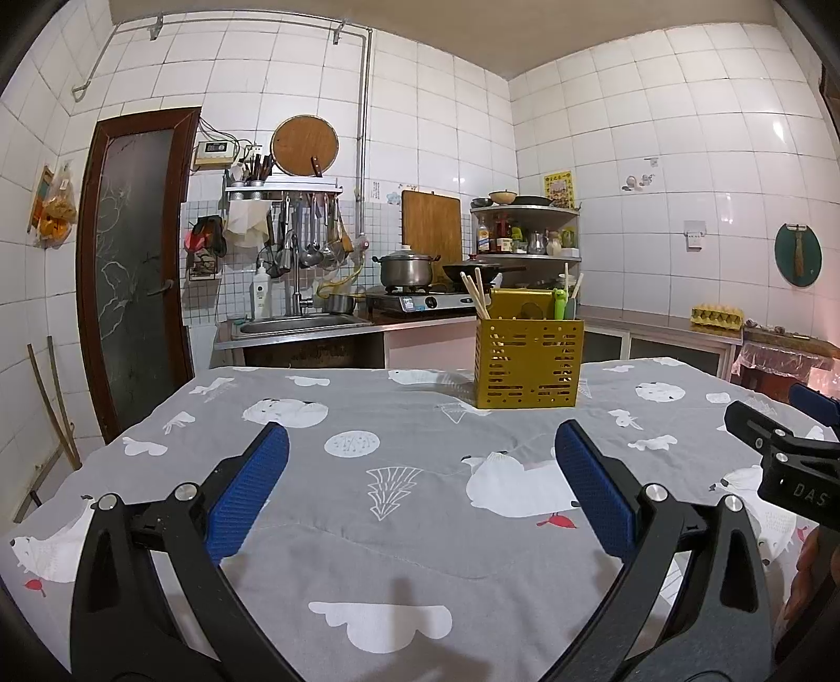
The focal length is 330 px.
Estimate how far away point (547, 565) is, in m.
0.17
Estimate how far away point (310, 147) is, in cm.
142.6
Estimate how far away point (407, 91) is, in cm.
168.1
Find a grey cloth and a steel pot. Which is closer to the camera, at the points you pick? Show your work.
Grey cloth: pixel (520, 586), depth: about 15.1 cm
Steel pot: pixel (403, 268), depth: about 143.9 cm
Compare the depths: 15.1 < 143.9
Answer: grey cloth
